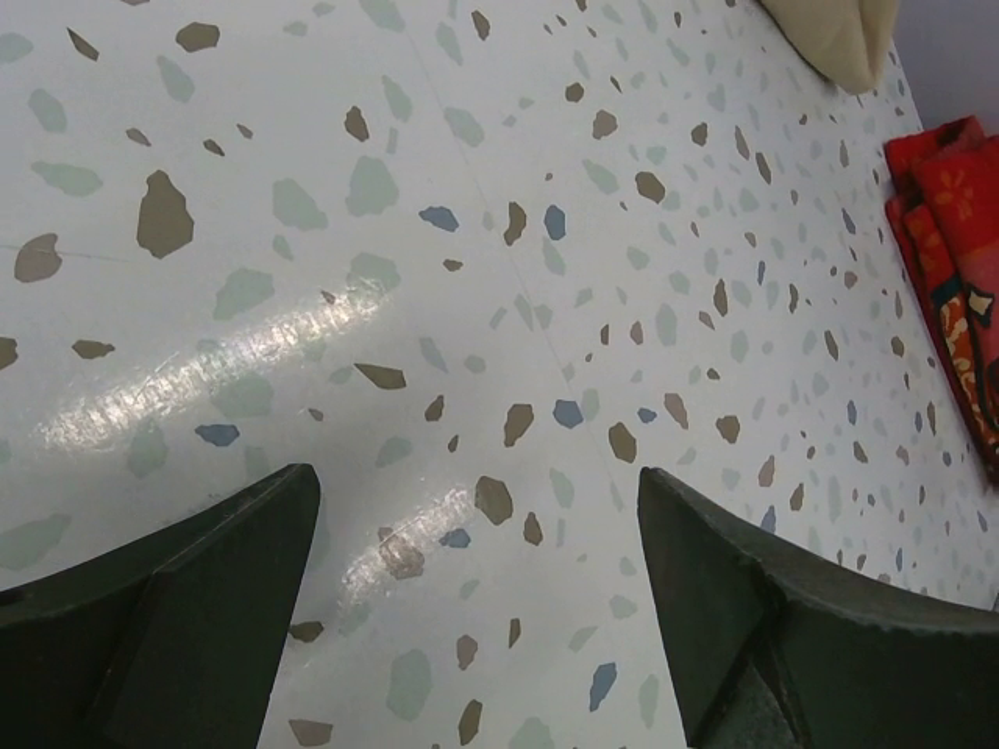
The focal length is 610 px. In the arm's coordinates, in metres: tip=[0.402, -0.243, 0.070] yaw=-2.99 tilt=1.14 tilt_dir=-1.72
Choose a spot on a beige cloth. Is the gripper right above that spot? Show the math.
Beige cloth: pixel (840, 35)
Going straight down, the gripper lands at: (379, 487)
Gap right in the picture ≈ 0.299 m
Gap up in the picture ≈ 0.303 m
Picture right, in the arm's axes = (cos(yaw), sin(yaw)) = (cos(-2.99), sin(-2.99)) = (-0.989, -0.151)
Picture up, in the arm's axes = (-sin(yaw), cos(yaw)) = (0.151, -0.989)
Move = gap right * picture right + gap up * picture up = 0.299 * (-0.989, -0.151) + 0.303 * (0.151, -0.989) = (-0.250, -0.345) m
Target = tip + move = (0.402, -0.243) + (-0.250, -0.345) = (0.152, -0.588) m
Length of the move = sqrt((-0.250)^2 + (-0.345)^2) = 0.426 m
Lined up (within 0.02 m)? 0.426 >= 0.02, so no
